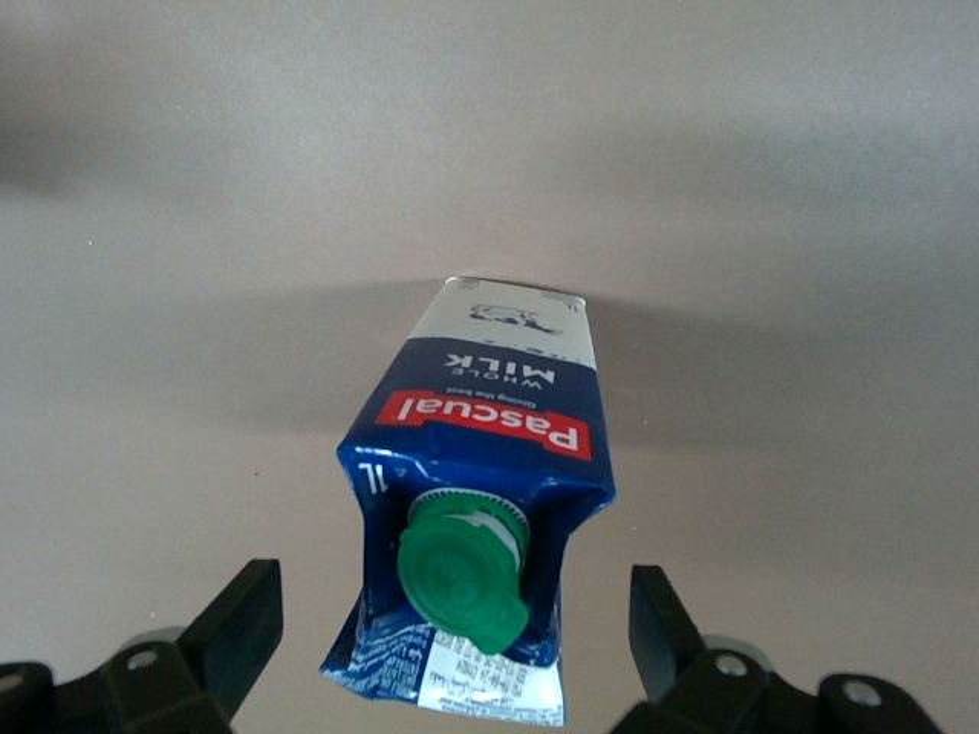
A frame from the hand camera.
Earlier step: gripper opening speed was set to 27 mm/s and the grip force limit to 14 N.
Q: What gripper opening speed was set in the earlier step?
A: The gripper opening speed was set to 27 mm/s.
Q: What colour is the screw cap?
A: The screw cap is green.
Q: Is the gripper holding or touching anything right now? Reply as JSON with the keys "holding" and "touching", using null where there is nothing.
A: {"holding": null, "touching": null}
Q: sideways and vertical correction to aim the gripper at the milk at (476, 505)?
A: 6 mm to the right and 32 mm up should do it.
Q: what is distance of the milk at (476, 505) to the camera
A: The depth is 144 mm.
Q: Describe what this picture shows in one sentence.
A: A carton of Pascual whole milk stands on a plain greyish surface, seen from above between the two open black jaws of a gripper.
